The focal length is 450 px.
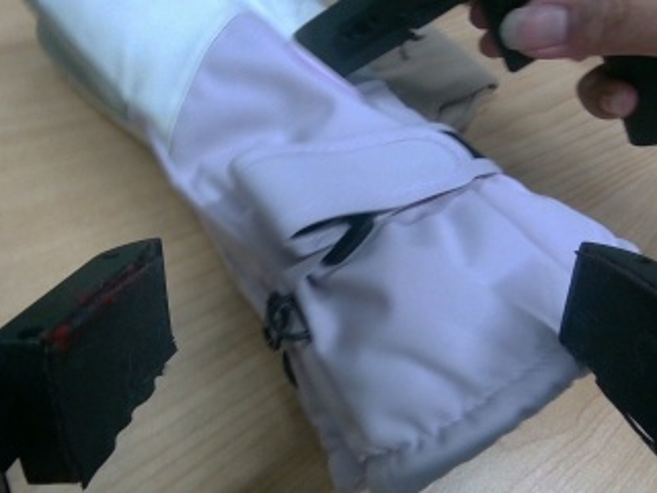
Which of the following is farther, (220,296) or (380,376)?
(220,296)

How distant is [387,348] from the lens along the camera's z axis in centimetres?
10.0

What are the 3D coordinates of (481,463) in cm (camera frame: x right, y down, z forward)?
(5.0, 7.1, 14.5)

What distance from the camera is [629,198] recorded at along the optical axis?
245 mm

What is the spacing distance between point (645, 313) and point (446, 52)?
26.0 centimetres

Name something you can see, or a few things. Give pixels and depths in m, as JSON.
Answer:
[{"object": "strap", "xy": [362, 171], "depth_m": 0.117}, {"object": "gathered cuff", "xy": [448, 409], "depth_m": 0.101}]

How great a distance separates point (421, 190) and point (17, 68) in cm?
20.4

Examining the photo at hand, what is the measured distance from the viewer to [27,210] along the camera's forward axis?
162 mm

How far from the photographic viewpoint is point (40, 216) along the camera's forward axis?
0.161 metres

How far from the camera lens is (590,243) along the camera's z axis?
0.291 ft

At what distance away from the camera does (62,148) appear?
0.597 feet

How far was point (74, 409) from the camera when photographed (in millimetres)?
63

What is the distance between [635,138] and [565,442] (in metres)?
0.122

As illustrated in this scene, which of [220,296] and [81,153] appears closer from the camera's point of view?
[220,296]

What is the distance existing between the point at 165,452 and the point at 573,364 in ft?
0.359

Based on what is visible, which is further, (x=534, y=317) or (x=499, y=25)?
(x=499, y=25)

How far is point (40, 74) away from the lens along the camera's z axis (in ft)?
0.669

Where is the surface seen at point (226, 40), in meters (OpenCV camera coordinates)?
(-0.033, -0.068, 0.145)
